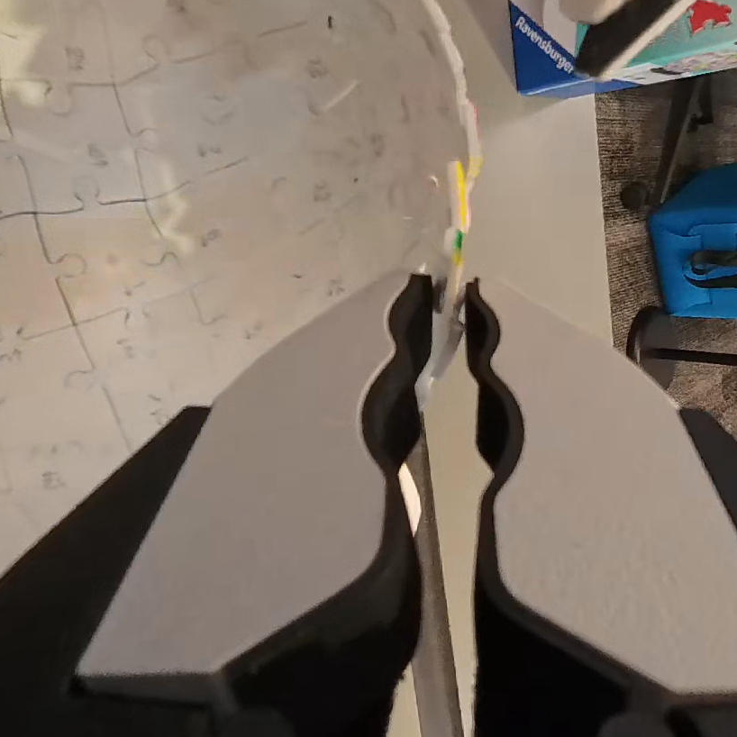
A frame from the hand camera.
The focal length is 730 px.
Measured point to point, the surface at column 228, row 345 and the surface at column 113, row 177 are 4.3 centimetres apart.
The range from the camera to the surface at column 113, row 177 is 16.1 centimetres.
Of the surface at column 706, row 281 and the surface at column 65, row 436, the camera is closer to the surface at column 65, row 436.
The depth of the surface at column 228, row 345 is 16.4 centimetres.
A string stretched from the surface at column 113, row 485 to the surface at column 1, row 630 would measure 1.8 centimetres.
